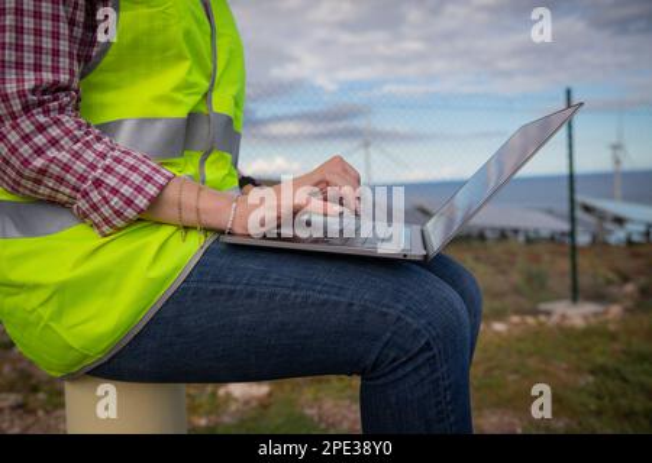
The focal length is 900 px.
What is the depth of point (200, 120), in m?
1.045
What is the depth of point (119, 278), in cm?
91.5
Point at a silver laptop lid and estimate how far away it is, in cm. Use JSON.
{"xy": [491, 178], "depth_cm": 96.7}
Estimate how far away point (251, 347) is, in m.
0.897
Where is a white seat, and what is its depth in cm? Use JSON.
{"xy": [123, 407], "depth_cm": 105.5}
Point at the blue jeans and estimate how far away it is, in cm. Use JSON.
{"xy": [319, 332], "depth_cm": 88.2}
